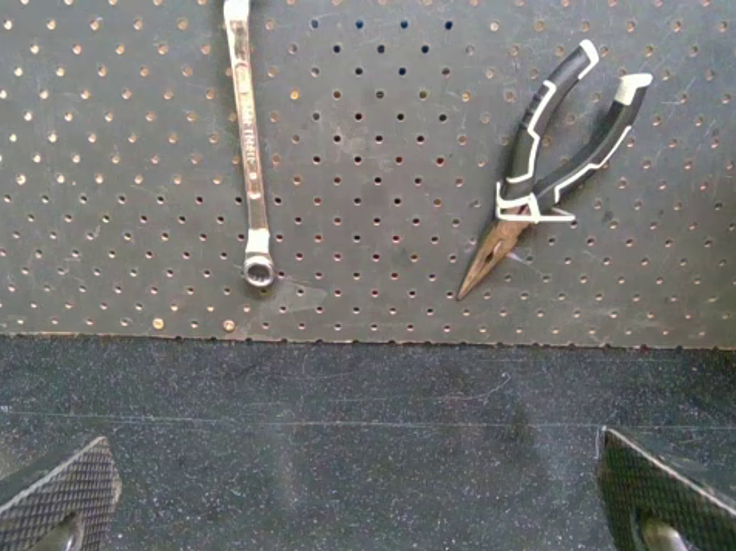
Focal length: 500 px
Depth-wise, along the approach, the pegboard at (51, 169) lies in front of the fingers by 24 centimeters.
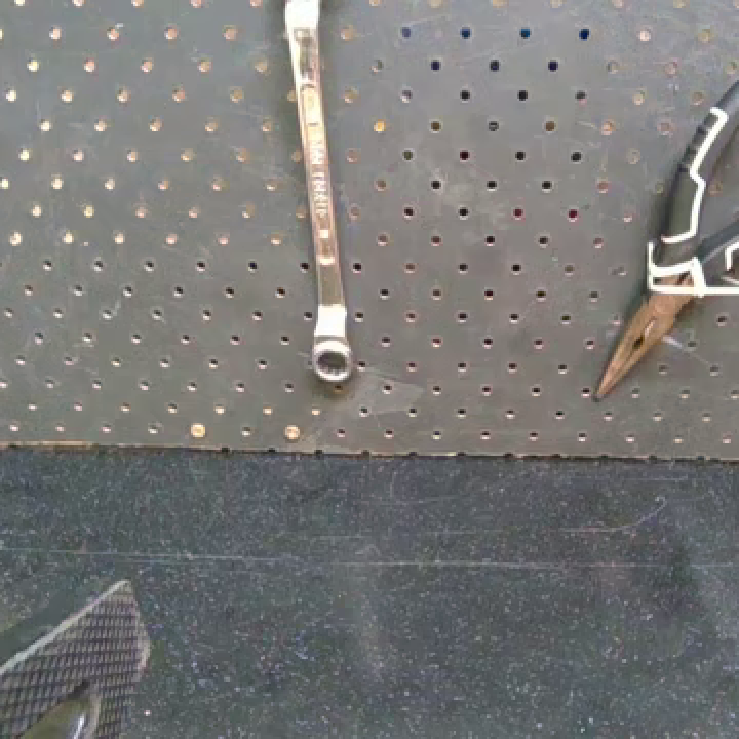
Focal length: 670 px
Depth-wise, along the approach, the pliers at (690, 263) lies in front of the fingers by 23 centimeters.
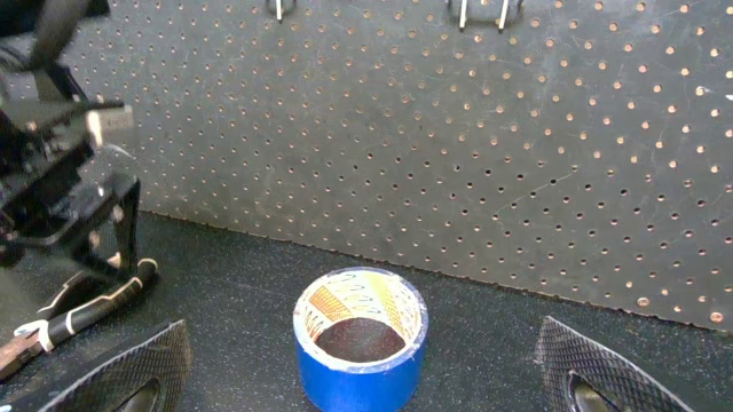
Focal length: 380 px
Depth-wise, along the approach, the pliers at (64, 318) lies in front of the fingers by 13 centimeters.
